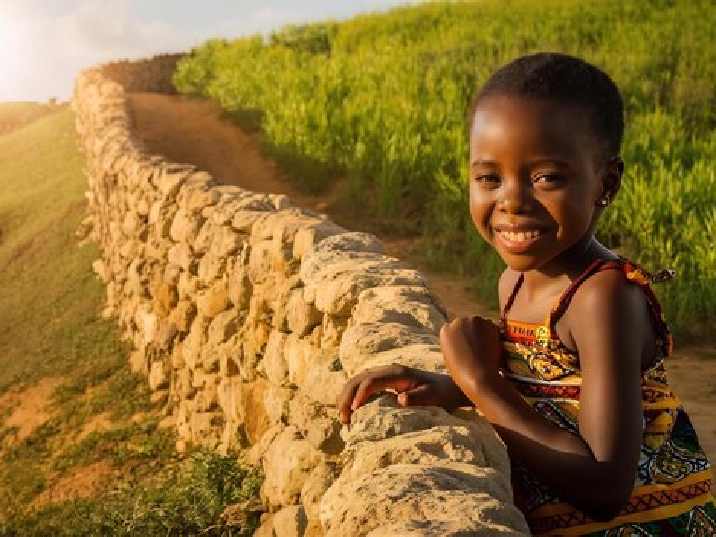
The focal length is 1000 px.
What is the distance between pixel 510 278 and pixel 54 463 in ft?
17.2

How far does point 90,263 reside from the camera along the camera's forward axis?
1110 centimetres

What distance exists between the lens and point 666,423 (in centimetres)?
183

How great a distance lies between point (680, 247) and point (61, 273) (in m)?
7.30

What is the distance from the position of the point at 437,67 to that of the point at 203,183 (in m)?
5.74

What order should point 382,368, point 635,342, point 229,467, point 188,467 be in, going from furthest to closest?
point 188,467 → point 229,467 → point 382,368 → point 635,342

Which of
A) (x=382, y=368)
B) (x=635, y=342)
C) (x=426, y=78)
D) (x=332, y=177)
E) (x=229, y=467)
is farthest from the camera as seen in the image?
(x=426, y=78)

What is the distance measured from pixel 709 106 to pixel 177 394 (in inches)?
246

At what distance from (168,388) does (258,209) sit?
220 centimetres

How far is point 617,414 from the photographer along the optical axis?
1616 mm

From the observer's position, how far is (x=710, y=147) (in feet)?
25.5

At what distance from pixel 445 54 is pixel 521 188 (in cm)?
1192

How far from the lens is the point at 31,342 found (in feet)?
31.1

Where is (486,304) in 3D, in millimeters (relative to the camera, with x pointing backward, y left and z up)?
(-5788, -743, -208)

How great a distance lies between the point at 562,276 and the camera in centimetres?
185

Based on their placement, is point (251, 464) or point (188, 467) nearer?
point (251, 464)

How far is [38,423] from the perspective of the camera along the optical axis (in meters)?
7.51

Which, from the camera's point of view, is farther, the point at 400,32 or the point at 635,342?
the point at 400,32

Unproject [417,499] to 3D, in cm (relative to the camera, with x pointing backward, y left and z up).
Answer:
(-171, -10, -40)

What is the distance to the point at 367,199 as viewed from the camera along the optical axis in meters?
8.24

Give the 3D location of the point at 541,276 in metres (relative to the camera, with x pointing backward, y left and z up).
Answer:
(-1.91, -0.35, -0.02)

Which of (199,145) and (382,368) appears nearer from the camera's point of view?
(382,368)

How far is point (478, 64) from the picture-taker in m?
11.9
